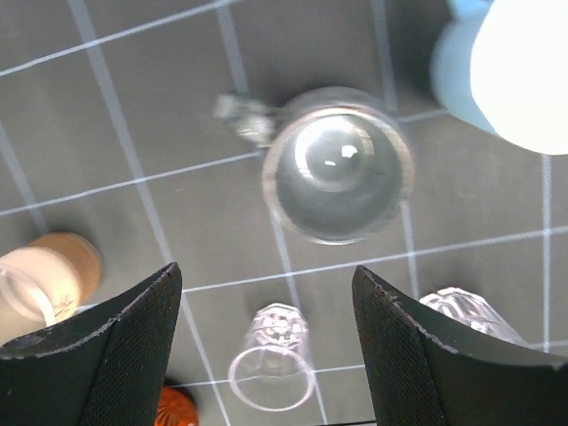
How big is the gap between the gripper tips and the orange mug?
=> 11in
